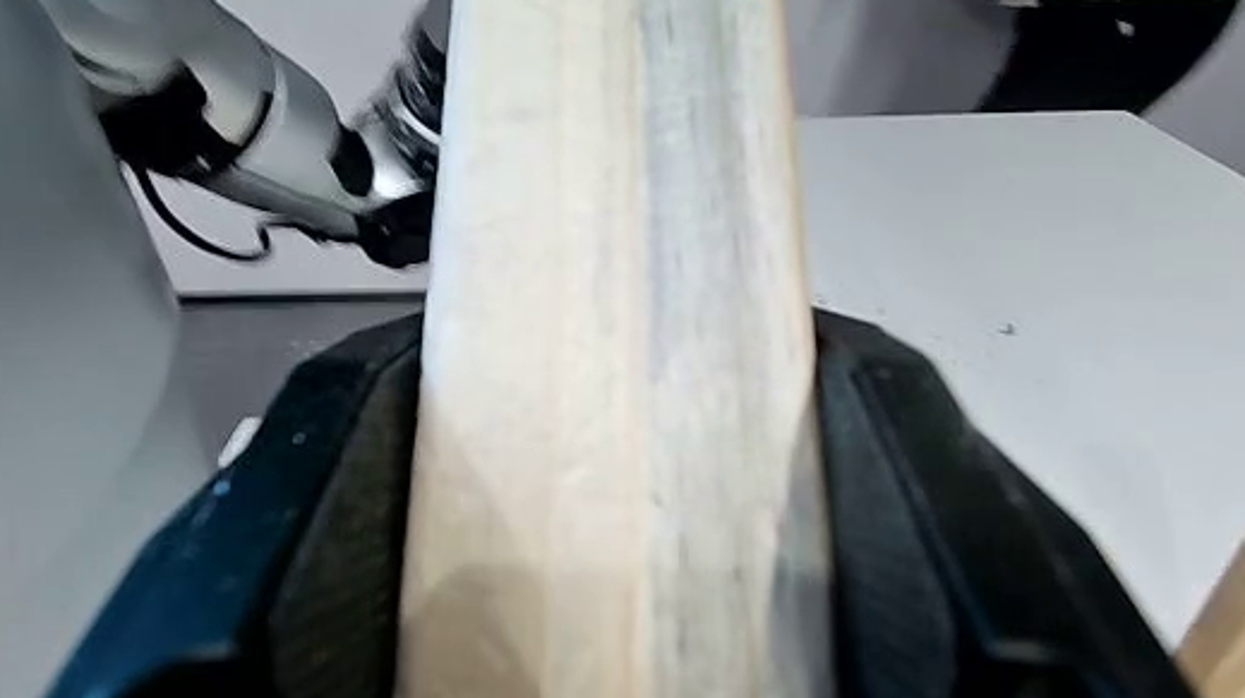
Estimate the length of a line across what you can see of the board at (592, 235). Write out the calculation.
True size ≈ 4.1 cm
Opposite edges: (435, 229), (802, 245)
Size in the image = √((802 − 435)² + (245 − 229)²) = 367 px
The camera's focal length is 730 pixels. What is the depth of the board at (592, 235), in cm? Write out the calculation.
Distance = focal length × true size ÷ size in the image = 730 × 4.1 ÷ 367 = 8.2 cm
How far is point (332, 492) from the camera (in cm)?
6.0
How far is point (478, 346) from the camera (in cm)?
7.6
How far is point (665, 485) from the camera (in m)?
0.07
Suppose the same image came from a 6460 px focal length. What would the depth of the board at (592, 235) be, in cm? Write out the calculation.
Distance = focal length × true size ÷ size in the image = 6460 × 4.1 ÷ 367 = 72.2 cm
